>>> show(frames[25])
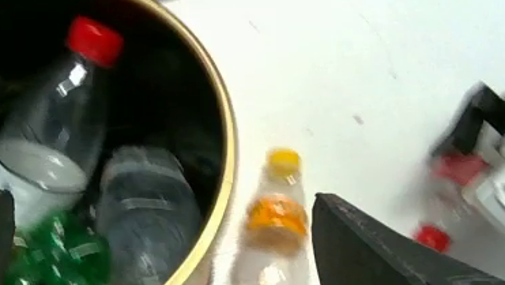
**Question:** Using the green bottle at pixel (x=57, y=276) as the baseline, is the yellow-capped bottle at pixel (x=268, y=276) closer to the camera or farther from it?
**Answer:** Farther.

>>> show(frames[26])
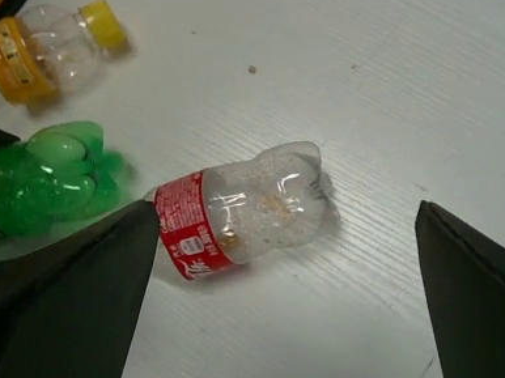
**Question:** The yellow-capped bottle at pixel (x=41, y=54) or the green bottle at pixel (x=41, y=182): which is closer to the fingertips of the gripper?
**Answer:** The green bottle.

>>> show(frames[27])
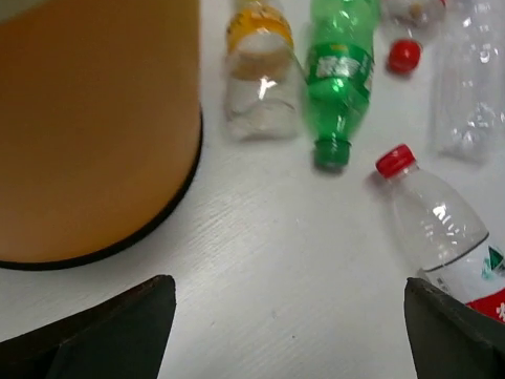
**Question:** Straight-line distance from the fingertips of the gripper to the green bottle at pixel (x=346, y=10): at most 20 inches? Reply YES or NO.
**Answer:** YES.

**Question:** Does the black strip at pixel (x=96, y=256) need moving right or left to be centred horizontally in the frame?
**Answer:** Right.

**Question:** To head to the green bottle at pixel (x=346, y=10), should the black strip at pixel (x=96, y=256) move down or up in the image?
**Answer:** Up.

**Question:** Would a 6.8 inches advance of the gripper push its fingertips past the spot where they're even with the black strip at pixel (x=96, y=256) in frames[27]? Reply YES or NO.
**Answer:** YES.

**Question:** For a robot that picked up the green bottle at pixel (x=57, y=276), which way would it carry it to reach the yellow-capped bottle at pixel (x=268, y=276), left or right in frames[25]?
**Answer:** Right.

